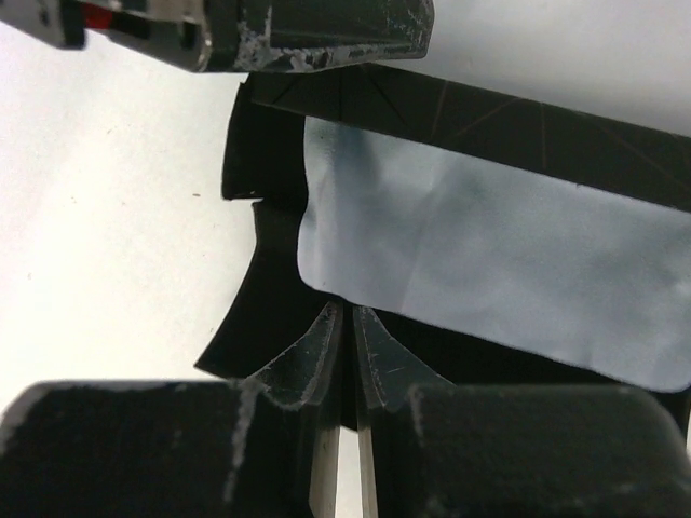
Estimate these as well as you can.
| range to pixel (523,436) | 3.2 centimetres. |
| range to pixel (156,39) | 6.3 centimetres. |
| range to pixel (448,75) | 13.5 centimetres. |
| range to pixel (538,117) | 10.9 centimetres. |
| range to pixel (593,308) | 12.8 centimetres. |
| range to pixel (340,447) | 17.0 centimetres. |
